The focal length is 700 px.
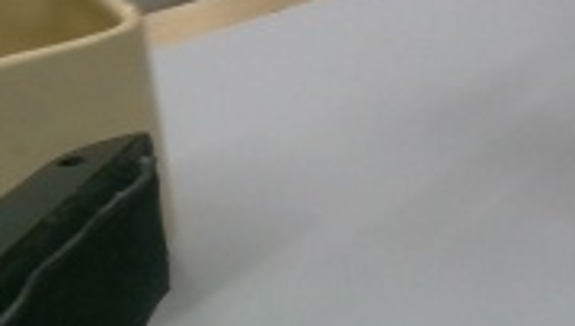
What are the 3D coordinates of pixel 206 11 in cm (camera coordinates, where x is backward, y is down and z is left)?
(-57.6, -12.4, 6.4)

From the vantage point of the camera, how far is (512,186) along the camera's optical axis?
0.335m

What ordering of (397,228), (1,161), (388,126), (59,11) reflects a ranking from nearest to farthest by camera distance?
(1,161) → (59,11) → (397,228) → (388,126)

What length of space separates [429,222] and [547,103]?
0.137 meters

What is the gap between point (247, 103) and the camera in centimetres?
41.4

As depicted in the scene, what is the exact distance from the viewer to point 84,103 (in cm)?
24.1

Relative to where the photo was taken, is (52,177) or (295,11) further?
(295,11)

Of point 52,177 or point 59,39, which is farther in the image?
point 59,39

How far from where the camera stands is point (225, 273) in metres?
0.300

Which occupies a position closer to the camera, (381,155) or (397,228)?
(397,228)

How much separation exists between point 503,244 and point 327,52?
0.210 meters

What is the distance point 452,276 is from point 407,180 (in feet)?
0.225

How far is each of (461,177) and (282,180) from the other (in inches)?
3.52

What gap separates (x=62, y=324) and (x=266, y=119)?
0.328 m

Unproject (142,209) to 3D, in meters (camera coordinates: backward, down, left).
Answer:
(-0.085, 0.005, 0.016)

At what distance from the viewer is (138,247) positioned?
0.085 meters

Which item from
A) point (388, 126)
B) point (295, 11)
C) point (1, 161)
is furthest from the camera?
point (295, 11)

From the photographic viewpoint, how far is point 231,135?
0.387 m

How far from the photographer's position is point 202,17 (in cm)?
56.4

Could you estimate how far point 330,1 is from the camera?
53.8 cm

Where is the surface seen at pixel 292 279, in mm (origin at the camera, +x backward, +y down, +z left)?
(-293, 47, -3)

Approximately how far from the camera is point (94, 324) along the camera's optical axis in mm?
77

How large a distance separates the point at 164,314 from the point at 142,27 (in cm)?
11.1
